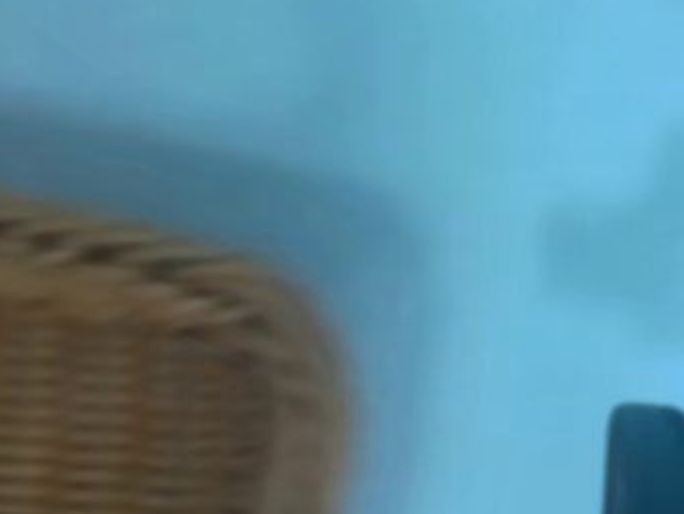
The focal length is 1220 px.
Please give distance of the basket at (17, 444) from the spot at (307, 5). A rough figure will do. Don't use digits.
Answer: Fifteen centimetres
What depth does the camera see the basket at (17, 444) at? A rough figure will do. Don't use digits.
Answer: Thirty-five centimetres
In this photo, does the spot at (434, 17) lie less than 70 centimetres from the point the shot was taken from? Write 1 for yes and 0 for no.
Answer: 1
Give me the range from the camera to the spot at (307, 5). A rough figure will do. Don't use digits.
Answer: Thirty-two centimetres
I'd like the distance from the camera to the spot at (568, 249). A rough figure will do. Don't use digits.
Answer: Thirty-two centimetres
